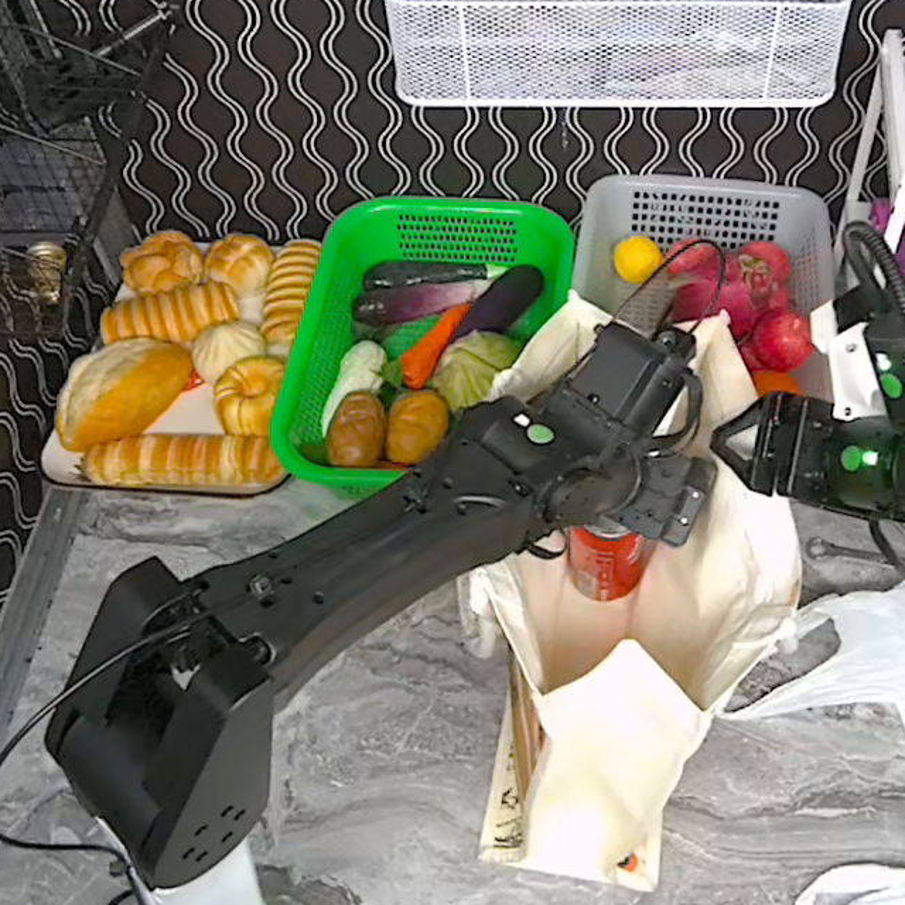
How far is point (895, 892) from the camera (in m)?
0.804
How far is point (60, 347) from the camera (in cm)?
112.3
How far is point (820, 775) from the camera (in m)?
0.871
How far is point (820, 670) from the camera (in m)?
0.900
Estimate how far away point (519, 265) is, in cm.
119.8
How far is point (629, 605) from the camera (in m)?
0.939
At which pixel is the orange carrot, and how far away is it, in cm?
(427, 352), 108.7 cm
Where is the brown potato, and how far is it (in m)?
(358, 422), 0.983 m
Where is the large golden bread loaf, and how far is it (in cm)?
(111, 392), 103.9 cm
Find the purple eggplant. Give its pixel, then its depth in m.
(506, 296), 1.158 m
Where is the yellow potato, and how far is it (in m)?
(413, 415), 1.022 m
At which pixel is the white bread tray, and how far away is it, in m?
(194, 415), 1.103 m
